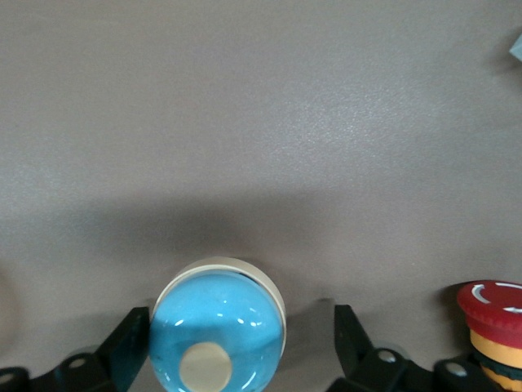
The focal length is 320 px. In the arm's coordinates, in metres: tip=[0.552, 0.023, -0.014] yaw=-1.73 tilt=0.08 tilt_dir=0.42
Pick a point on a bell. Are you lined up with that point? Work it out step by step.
Bell: at (218, 327)
Spot straight below the gripper: (242, 312)
Offset right in the picture ~ -0.004 m
Offset up in the picture ~ 0.014 m (measured parallel to the ground, though from here the point appears below the landing spot)
Picture right, in the arm's axes = (cos(yaw), sin(yaw)) = (cos(-1.73), sin(-1.73)) = (-0.159, -0.987)
Picture up, in the arm's axes = (-sin(yaw), cos(yaw)) = (0.987, -0.159)
Move = offset right * picture right + offset up * picture up = -0.004 * (-0.159, -0.987) + 0.014 * (0.987, -0.159) = (0.014, 0.002) m
Target = tip + move = (0.552, 0.023) + (0.014, 0.002) = (0.566, 0.025) m
Distance to move = sqrt(0.014**2 + 0.002**2) = 0.014 m
Lined up (within 0.02 m)? 0.014 < 0.02, so yes
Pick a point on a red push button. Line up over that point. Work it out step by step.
Red push button: at (493, 322)
Spot straight below the gripper: (242, 312)
Offset right in the picture ~ 0.106 m
Offset up in the picture ~ 0.010 m (measured parallel to the ground, though from here the point appears below the landing spot)
Picture right, in the arm's axes = (cos(yaw), sin(yaw)) = (cos(-1.73), sin(-1.73)) = (-0.159, -0.987)
Picture up, in the arm's axes = (-sin(yaw), cos(yaw)) = (0.987, -0.159)
Move = offset right * picture right + offset up * picture up = 0.106 * (-0.159, -0.987) + 0.010 * (0.987, -0.159) = (-0.007, -0.106) m
Target = tip + move = (0.552, 0.023) + (-0.007, -0.106) = (0.545, -0.083) m
Distance to move = sqrt((-0.007)**2 + (-0.106)**2) = 0.106 m
Already lined up (within 0.02 m)? 0.106 >= 0.02, so no
